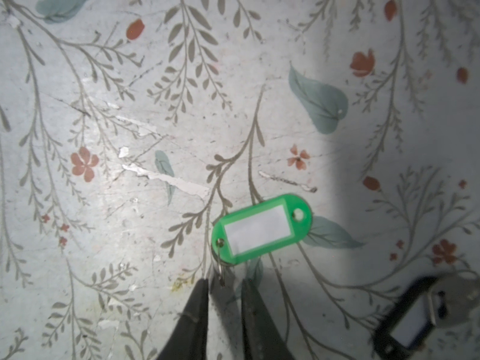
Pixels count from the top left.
<question>Of the green tag at (260, 228) and the blurred black-headed key at (415, 314), which is nearer to your fingertips?
A) the blurred black-headed key B) the green tag</question>
<answer>B)</answer>
